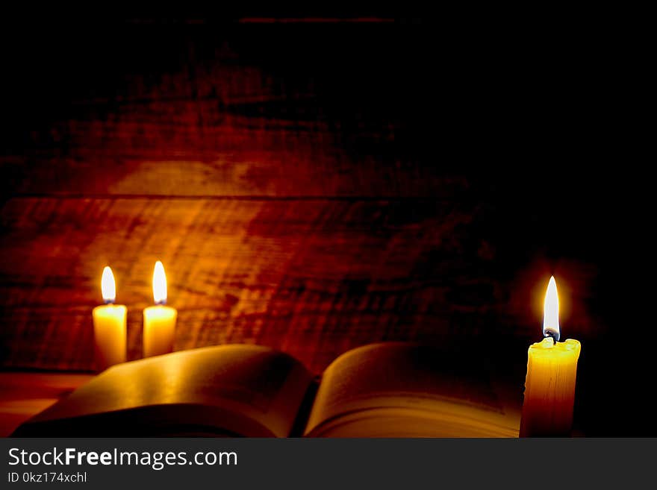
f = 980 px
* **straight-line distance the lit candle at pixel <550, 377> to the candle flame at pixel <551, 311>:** 38 millimeters.
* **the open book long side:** 245 millimeters.
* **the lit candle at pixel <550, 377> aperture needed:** 20 millimeters.
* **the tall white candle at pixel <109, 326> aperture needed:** 19 millimeters.
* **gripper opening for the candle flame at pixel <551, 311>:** 7 millimeters.
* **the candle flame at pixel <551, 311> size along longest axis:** 29 millimeters.
